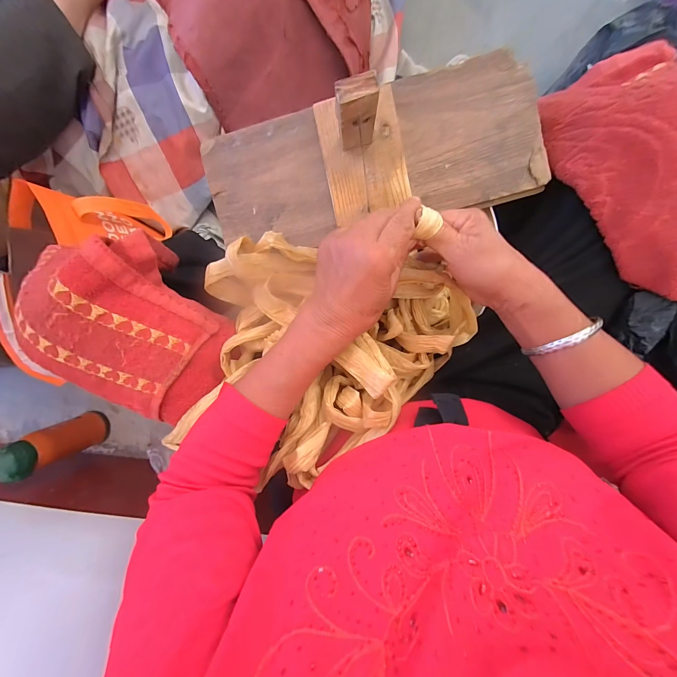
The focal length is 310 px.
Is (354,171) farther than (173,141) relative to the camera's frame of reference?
No

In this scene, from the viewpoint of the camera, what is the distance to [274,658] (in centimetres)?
15.4

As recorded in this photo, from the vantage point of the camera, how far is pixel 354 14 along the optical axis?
53.7 cm

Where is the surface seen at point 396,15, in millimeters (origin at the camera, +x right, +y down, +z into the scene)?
(111, -615, 583)

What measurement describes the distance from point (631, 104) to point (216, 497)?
53.4 cm

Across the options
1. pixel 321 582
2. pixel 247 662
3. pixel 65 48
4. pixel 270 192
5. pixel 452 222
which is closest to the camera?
pixel 247 662

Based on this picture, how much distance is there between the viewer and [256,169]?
0.371 meters

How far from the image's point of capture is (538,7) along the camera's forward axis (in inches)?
24.95

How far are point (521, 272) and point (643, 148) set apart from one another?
0.192 metres

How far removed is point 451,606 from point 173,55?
29.90 inches

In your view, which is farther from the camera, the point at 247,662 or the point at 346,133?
the point at 346,133

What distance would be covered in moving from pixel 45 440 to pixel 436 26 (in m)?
1.151

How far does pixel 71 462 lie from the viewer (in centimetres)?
72.2

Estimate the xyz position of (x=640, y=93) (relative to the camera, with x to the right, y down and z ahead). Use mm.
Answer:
(308, -249, 309)

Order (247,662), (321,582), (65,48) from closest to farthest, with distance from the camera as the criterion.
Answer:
(247,662) < (321,582) < (65,48)

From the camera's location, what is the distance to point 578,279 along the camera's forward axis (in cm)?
35.2

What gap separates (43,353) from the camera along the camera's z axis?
278mm

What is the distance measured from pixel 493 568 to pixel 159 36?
0.805 meters

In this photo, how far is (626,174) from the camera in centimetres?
29.9

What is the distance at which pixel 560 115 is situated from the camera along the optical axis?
36.4cm

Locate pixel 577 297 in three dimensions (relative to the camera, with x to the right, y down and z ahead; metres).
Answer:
(0.284, -0.049, 0.362)

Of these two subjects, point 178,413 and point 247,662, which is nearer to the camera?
point 247,662

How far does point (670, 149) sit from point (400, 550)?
42.0 cm
